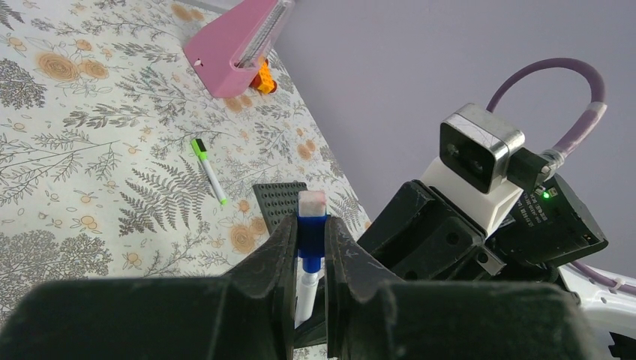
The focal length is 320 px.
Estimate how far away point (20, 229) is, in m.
0.293
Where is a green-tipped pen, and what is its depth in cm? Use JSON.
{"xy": [209, 169], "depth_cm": 47.8}
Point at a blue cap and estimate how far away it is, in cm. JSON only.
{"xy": [311, 235], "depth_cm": 13.3}
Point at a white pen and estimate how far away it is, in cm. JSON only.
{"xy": [305, 288], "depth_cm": 16.4}
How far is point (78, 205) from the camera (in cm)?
33.6
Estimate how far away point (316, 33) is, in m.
0.803
